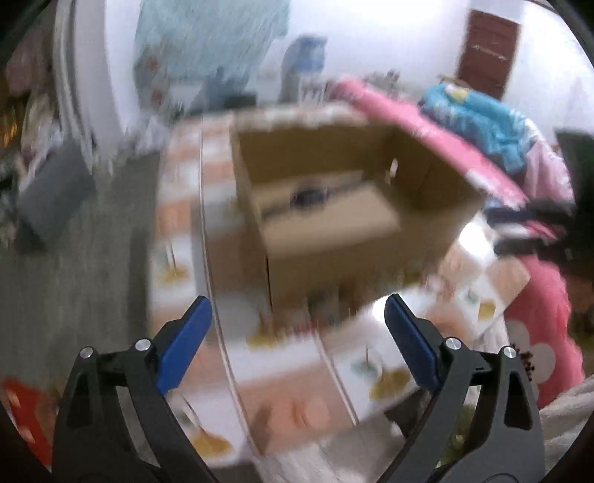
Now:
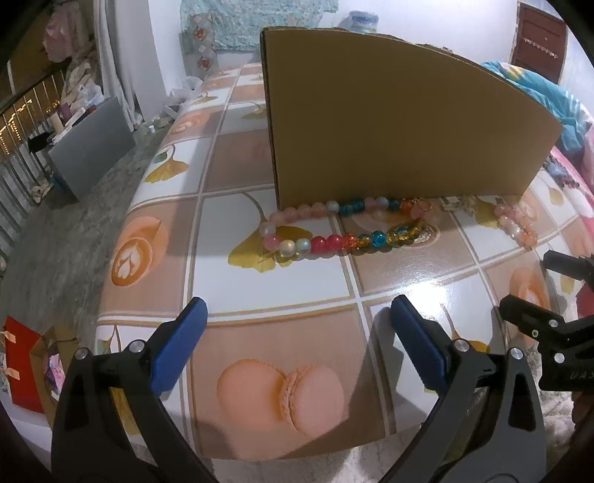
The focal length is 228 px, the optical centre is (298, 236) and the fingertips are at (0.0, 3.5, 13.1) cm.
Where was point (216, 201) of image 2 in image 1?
[225, 302]
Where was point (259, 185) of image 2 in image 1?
[252, 288]
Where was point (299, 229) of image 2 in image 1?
[285, 319]
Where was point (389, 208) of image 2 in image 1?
[340, 295]
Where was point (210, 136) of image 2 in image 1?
[199, 238]
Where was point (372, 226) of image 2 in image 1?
[330, 310]
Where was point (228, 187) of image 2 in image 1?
[230, 289]
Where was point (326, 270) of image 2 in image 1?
[306, 345]
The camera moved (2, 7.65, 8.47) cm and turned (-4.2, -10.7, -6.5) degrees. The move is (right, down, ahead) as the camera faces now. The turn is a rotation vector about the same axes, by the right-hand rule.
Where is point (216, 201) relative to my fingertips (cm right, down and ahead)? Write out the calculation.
In image 1: (225, 302)
Lens distortion: too large to triangulate
Depth by eye ≈ 16.0 cm
Right of the camera ≈ -6.1 cm
Down from the camera ≈ -2.6 cm
Offset = (right, down, depth) - fingertips = (-6.1, -2.6, 16.0) - (0.0, 3.5, 13.1) = (-6.1, -6.1, 2.9) cm
If I closed now, would that point be between the fingertips? no
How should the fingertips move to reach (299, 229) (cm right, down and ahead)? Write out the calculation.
In image 1: (285, 319)
Lens distortion: too large to triangulate
Depth by eye ≈ 14.6 cm
Right of the camera = (x - centre x) · depth / focal length = (299 - 298) · 14.6 / 228 = 0.1 cm
Down from the camera = (y - centre y) · depth / focal length = (229 - 236) · 14.6 / 228 = -0.4 cm
Offset = (right, down, depth) - fingertips = (0.1, -0.4, 14.6) - (0.0, 3.5, 13.1) = (0.1, -3.9, 1.5) cm
If I closed now, would that point be between the fingertips? no
